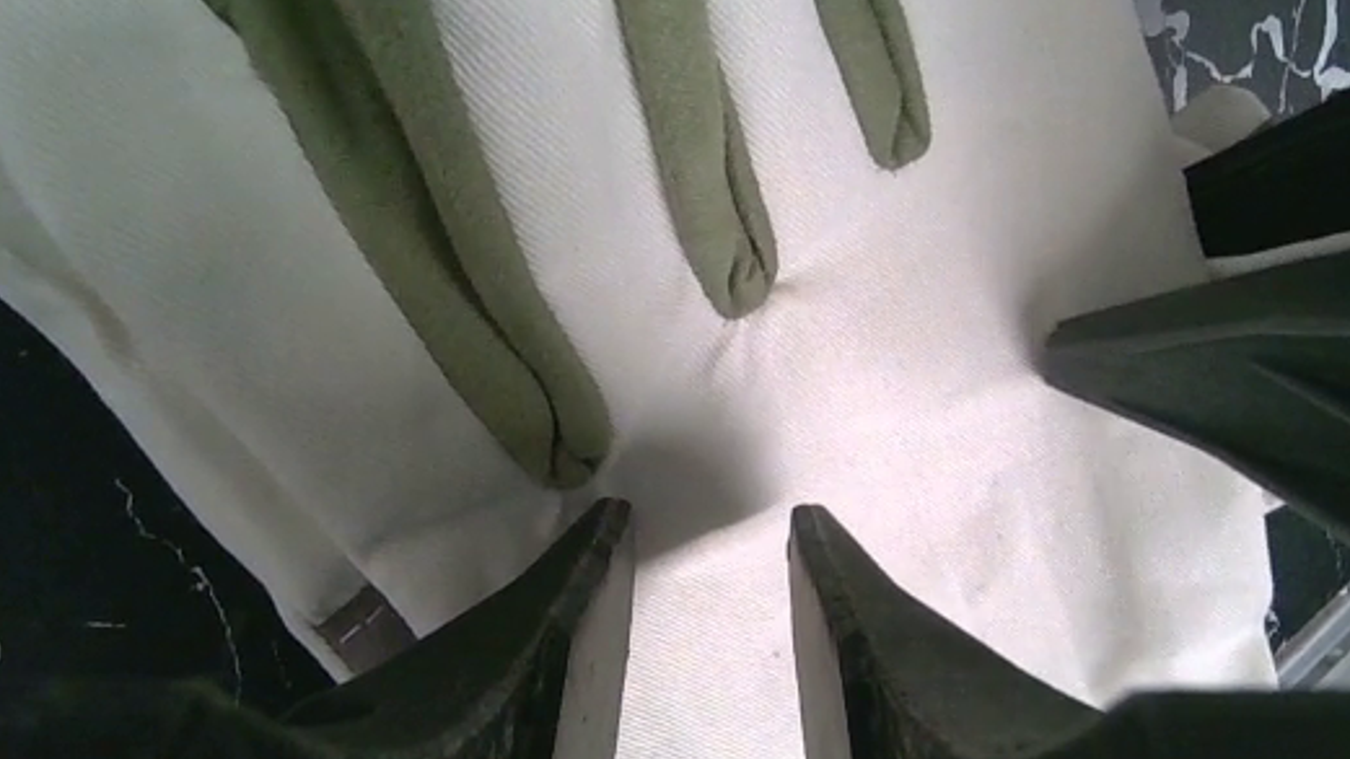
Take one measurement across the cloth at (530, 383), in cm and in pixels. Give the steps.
True span: about 15.0 cm
Edges: (165, 471), (1191, 226)
Apparent span = sqrt((1191 - 165)^2 + (471 - 226)^2) = 1055 px
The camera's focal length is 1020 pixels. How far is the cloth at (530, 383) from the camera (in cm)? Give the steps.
Distance from the camera = focal length * true span / apparent span = 1020 * 15.0 / 1055 = 14.5 cm
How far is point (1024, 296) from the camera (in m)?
0.162
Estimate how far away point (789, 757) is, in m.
0.169
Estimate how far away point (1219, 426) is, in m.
0.151
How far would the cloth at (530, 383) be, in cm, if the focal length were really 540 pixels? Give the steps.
Distance from the camera = focal length * true span / apparent span = 540 * 15.0 / 1055 = 7.7 cm
